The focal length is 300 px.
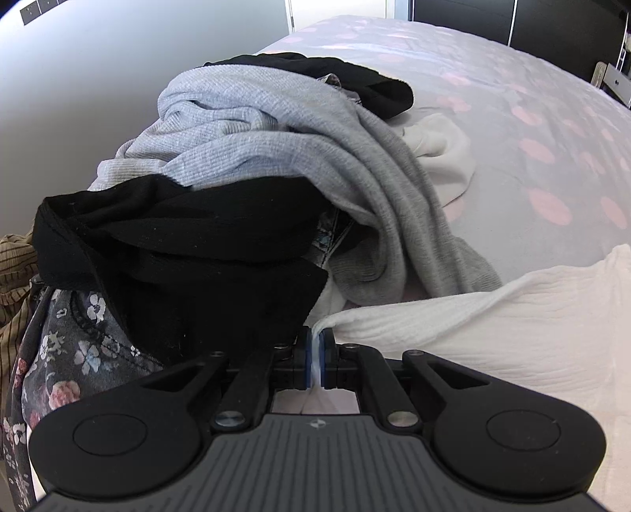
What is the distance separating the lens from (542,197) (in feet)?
1.027

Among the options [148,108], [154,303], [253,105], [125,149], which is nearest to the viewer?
[154,303]

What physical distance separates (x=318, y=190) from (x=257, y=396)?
0.353 ft

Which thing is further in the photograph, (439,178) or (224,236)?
(439,178)

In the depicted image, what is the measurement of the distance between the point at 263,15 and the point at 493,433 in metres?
2.268

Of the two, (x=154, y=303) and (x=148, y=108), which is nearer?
(x=154, y=303)

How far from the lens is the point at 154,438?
4.8 cm

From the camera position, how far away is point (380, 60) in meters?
0.575

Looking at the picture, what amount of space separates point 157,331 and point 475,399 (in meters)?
0.134

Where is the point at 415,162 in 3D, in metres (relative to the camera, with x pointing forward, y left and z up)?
(0.200, -0.072, 0.075)

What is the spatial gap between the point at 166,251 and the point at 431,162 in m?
0.269

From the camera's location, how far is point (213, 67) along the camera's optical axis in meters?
0.170

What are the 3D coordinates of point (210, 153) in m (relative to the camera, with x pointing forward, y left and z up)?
(0.135, 0.054, 0.056)

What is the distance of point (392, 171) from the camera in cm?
17.1

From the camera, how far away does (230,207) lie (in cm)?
13.4

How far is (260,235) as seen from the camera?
137mm

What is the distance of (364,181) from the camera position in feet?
0.488

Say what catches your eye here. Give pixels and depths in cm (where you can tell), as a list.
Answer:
- black garment (177,244): 12.2 cm
- white crinkled garment (492,315)
- grey ribbed knit (252,130)
- bed (532,117): 43.4 cm
